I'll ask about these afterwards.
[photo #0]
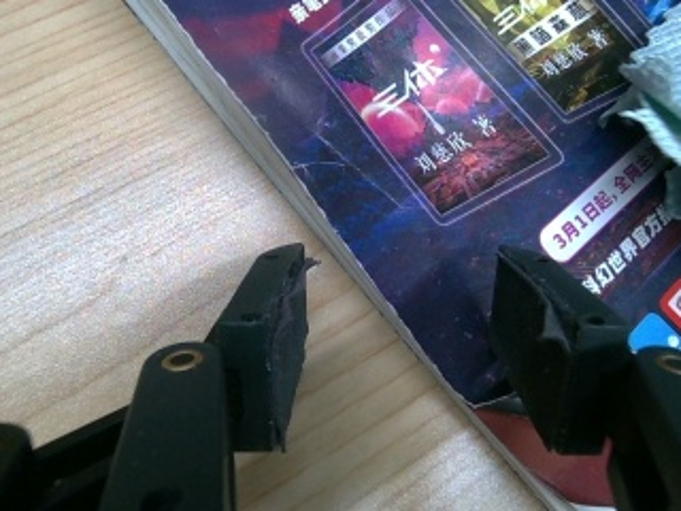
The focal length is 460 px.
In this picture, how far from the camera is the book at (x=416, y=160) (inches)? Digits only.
4.2
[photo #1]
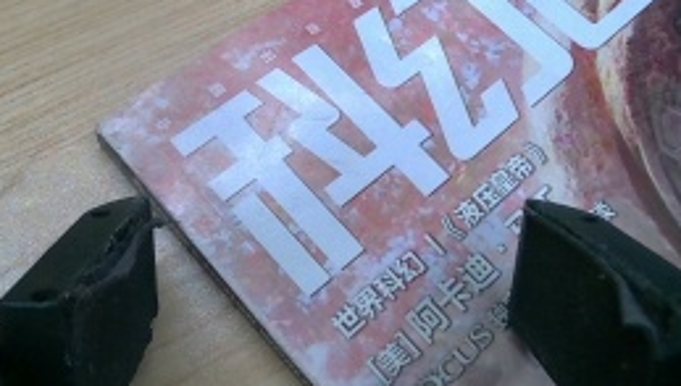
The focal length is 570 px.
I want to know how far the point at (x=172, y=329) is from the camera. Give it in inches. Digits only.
3.9
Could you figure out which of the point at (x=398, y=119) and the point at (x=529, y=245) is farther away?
point at (x=398, y=119)
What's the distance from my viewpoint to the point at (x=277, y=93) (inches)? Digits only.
4.7
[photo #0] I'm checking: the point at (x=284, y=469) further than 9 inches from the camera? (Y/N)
N.
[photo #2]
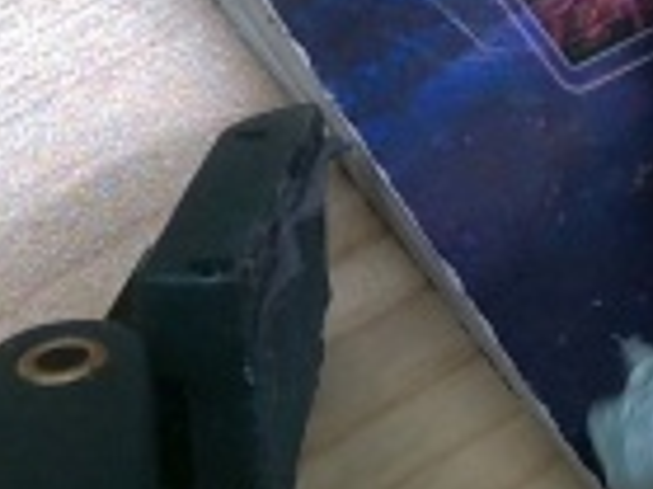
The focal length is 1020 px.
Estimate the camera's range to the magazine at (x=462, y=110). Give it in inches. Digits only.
4.3
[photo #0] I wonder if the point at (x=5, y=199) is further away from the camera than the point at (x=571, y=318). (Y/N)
Y.
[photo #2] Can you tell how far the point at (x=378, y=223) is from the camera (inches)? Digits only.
4.4
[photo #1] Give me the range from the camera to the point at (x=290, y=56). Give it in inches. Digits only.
4.8
